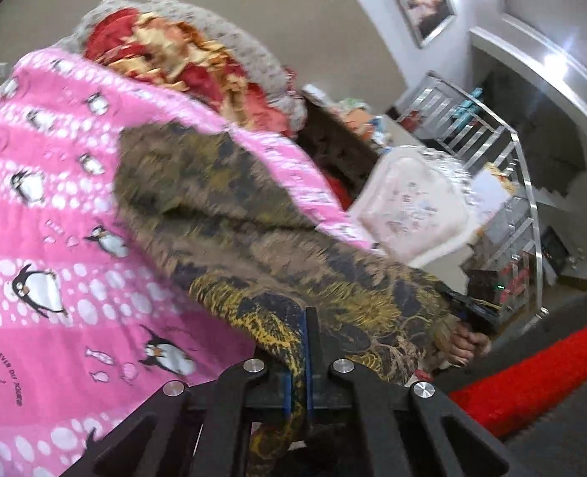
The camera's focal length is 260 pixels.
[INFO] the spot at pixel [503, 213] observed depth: 91.7 in.
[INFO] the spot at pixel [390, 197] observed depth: 39.3 in.
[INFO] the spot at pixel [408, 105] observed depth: 93.1 in.
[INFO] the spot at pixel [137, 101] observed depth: 14.2 in.
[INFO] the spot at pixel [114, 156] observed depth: 12.4 in.
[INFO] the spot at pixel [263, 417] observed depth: 2.5 in.
